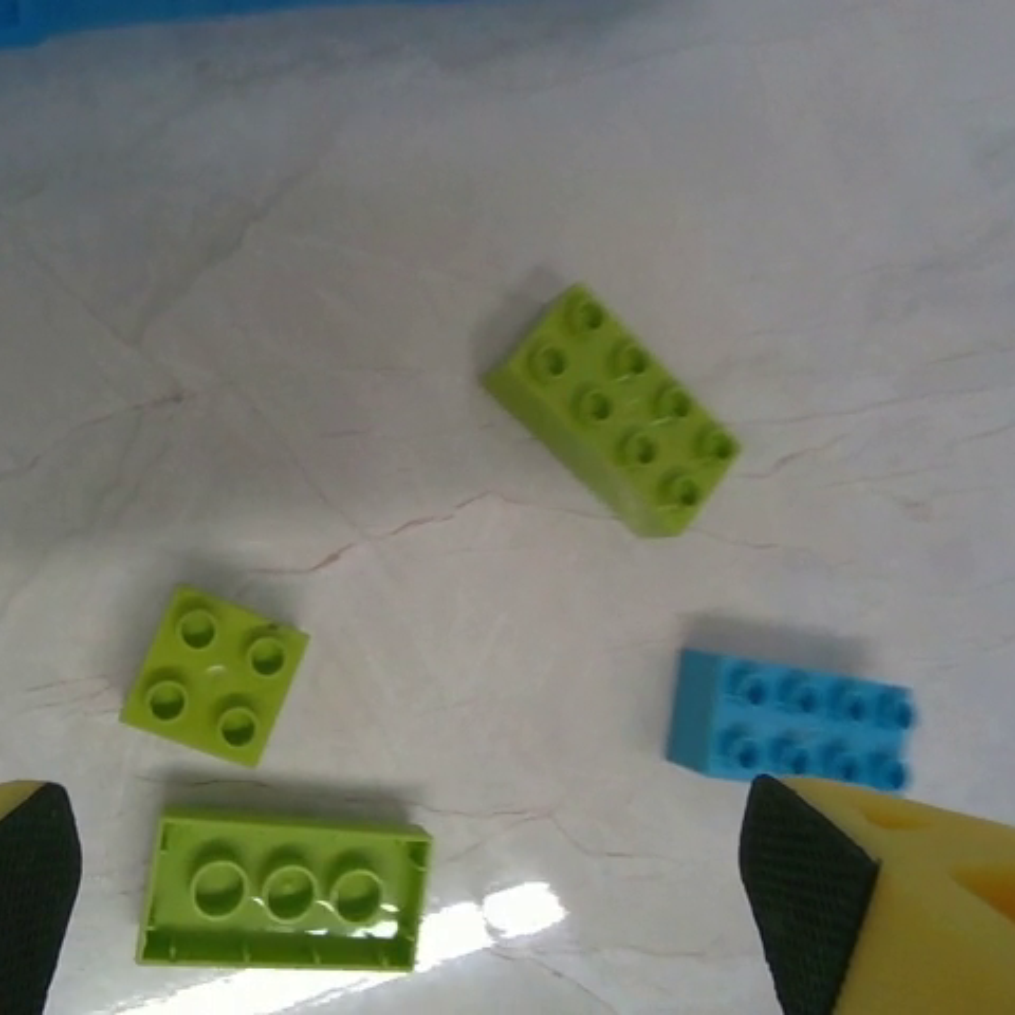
**Question:** Scanning the photo bottom row first and moving up, which gets encountered later, the lime green brick at <218, 667> or the long lime green lego at <591, 392>?
a. the long lime green lego
b. the lime green brick
**Answer:** a

**Question:** If my eyes are on the long lime green lego at <591, 392> and I'm where the camera is, should I glance left or right to spot the lime green brick at <218, 667>?
a. left
b. right
**Answer:** a

**Question:** If a loop walks image rows from top to bottom, which of the long lime green lego at <591, 392> or the lime green brick at <218, 667> does it hit first?
a. the lime green brick
b. the long lime green lego
**Answer:** b

**Question:** If something is placed just left of the lime green brick at <218, 667> in the picture, is it on the side of the lime green brick at <218, 667> that faces the long lime green lego at <591, 392>?
a. no
b. yes
**Answer:** a

